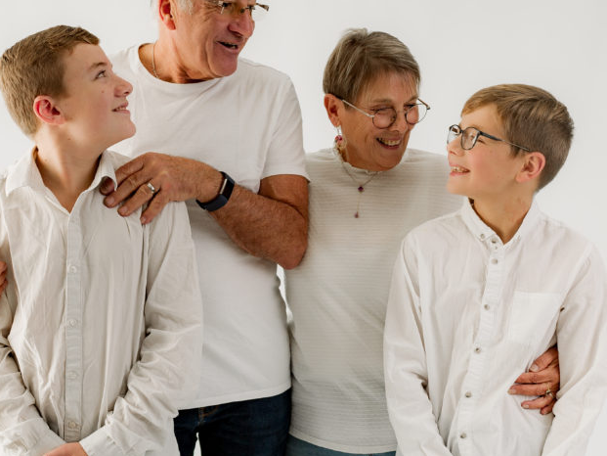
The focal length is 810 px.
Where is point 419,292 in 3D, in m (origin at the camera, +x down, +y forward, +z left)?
(0.13, 1.72, -0.24)

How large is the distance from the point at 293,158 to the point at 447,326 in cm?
53

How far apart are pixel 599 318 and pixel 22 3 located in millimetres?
2196

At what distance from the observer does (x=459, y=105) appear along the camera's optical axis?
299 centimetres

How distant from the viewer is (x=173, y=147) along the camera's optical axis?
185cm

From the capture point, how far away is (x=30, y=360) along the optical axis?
1535 millimetres

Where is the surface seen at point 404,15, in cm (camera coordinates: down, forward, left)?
(-76, 297, -36)

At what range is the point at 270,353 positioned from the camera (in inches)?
73.1

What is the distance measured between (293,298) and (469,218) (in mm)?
459

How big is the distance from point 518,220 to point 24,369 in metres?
1.04

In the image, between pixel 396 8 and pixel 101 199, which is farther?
pixel 396 8

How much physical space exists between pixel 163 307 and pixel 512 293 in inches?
27.6

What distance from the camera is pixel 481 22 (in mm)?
2966

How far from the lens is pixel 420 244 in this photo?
1.73 metres

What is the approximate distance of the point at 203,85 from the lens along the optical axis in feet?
6.12

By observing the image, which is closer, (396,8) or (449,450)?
(449,450)

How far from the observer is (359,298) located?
1.86m

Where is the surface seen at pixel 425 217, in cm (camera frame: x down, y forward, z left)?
(-2, 191, -28)

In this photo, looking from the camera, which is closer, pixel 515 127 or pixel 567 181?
pixel 515 127

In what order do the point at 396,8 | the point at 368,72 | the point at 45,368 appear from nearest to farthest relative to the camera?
the point at 45,368, the point at 368,72, the point at 396,8

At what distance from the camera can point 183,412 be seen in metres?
1.78

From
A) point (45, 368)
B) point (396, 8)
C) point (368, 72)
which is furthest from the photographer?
point (396, 8)

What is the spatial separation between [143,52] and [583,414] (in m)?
1.25
